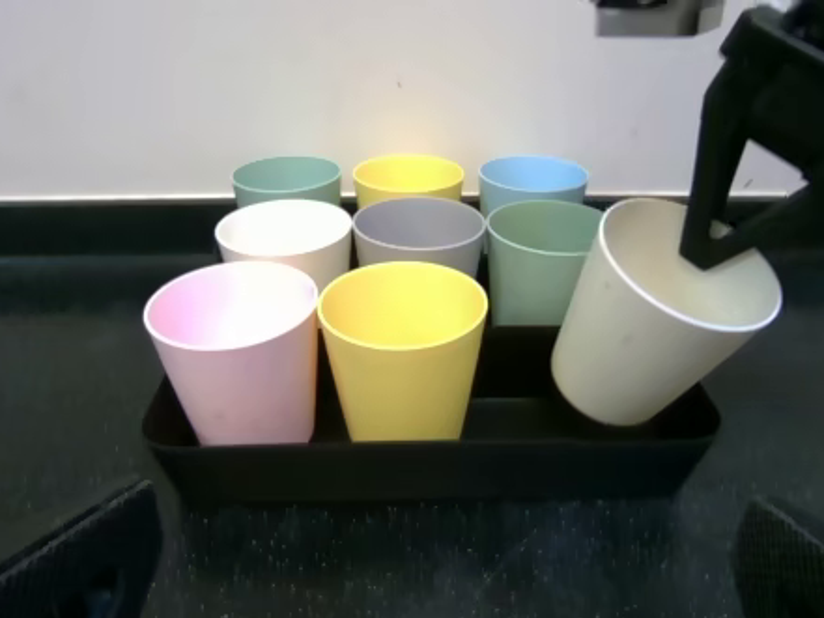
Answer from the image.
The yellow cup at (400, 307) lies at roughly 305 mm from the camera.
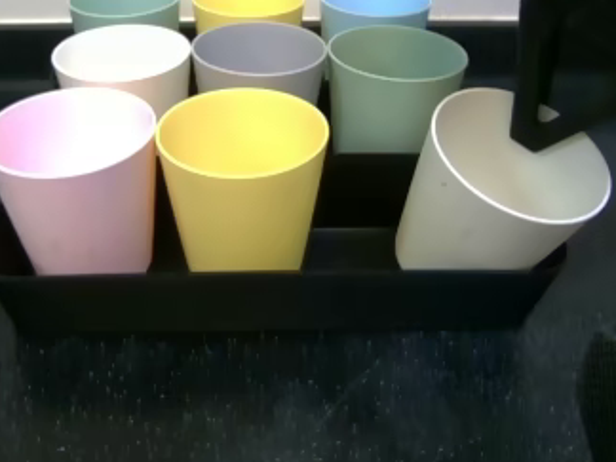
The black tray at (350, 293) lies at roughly 269 mm from the camera.
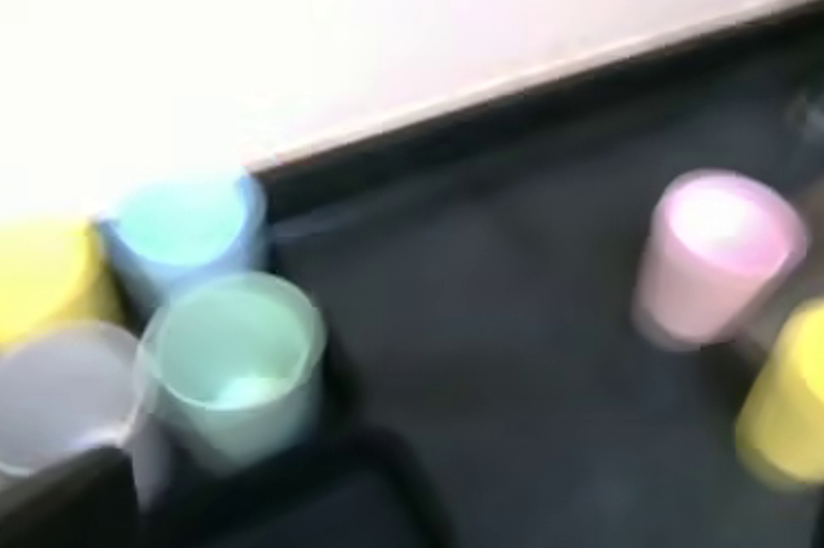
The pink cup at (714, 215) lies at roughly 424 mm from the camera.
